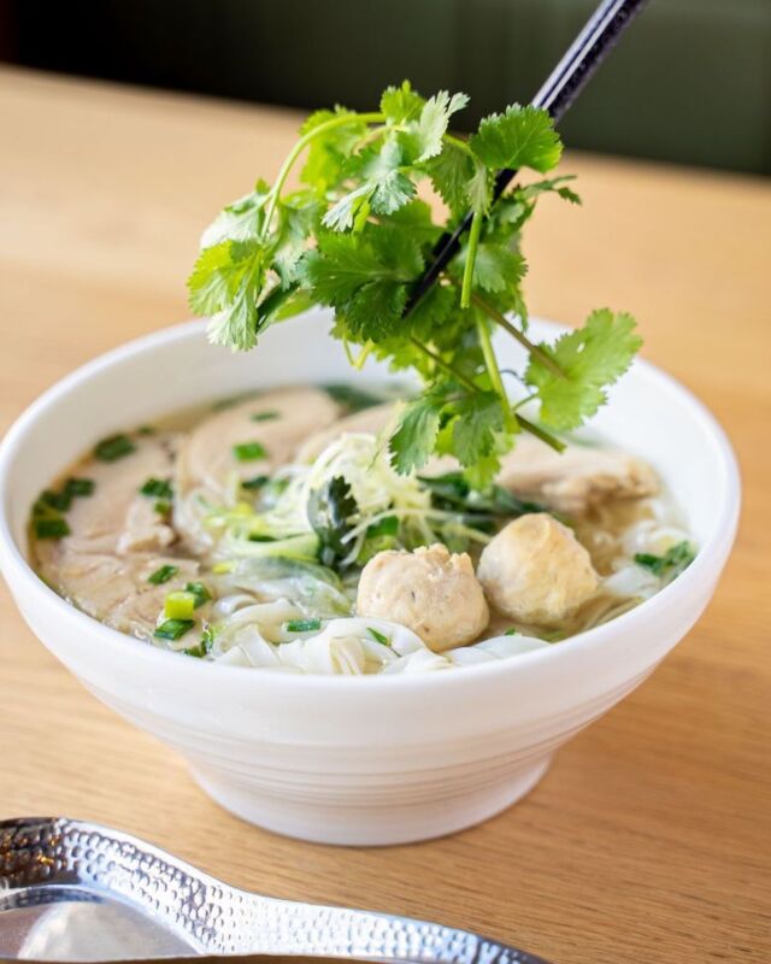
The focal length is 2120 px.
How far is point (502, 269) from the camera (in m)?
0.543
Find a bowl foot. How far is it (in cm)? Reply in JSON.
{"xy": [370, 812], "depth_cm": 54.0}
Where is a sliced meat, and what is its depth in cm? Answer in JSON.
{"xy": [117, 544], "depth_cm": 61.7}
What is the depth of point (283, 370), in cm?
70.4
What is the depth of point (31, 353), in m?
0.818
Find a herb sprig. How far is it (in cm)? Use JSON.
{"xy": [387, 262], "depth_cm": 55.0}
